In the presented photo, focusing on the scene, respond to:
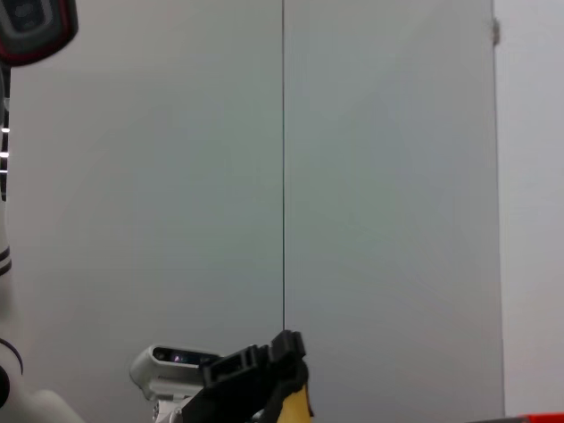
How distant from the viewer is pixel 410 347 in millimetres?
904

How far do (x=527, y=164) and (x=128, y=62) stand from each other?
70.2 cm

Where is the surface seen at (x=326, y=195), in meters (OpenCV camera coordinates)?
(0.073, -0.026, 0.893)

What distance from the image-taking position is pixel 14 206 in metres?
0.776

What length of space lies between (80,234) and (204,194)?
0.622 feet

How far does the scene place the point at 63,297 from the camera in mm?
781

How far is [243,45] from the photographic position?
89.7 centimetres

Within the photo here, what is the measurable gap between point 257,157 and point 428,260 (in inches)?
13.47

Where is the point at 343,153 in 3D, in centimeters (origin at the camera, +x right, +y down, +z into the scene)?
(10.3, -9.9, 91.1)

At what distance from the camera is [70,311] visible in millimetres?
782

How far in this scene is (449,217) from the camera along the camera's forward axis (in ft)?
3.109

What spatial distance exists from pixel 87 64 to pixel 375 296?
58.0cm

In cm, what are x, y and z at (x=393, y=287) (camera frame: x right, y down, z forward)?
(18.6, 12.8, 90.5)

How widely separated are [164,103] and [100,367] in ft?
1.327

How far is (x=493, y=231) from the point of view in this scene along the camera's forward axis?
0.969 meters

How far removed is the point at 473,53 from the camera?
1017 mm

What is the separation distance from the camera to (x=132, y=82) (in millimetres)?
838

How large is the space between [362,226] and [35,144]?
20.40 inches
